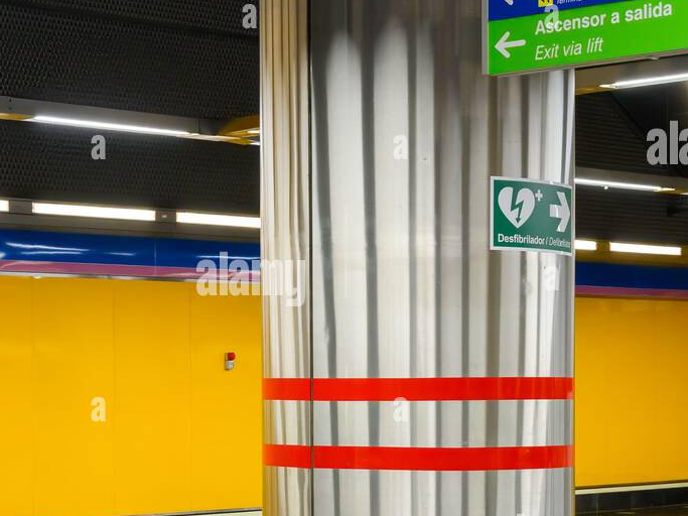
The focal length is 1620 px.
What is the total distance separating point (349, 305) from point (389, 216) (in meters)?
0.39

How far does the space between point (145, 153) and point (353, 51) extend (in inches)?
364

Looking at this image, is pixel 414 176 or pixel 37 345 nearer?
pixel 414 176

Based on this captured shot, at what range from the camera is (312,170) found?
6508 mm

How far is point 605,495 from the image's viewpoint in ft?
67.6

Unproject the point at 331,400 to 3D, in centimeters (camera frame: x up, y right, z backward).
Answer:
(-56, -5, -637)

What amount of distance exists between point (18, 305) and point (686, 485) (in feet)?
34.8

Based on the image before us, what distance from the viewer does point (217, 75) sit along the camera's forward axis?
50.4ft

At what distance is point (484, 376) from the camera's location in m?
6.21

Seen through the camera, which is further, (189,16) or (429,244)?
(189,16)

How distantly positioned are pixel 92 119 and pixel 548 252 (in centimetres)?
609

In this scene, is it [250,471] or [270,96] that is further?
[250,471]

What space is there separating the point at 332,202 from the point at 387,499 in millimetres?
1186

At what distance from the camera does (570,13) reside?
6.39m

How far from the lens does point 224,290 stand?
1663cm

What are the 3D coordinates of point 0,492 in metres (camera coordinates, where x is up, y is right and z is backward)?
(-2.15, -3.16, -14.68)

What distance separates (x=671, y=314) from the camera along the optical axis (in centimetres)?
2177

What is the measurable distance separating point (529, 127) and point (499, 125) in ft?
0.49

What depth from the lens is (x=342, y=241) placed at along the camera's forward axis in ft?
20.9

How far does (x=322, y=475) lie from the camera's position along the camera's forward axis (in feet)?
21.0

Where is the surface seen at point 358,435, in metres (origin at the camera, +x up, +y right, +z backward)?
(-0.69, 0.06, -6.31)
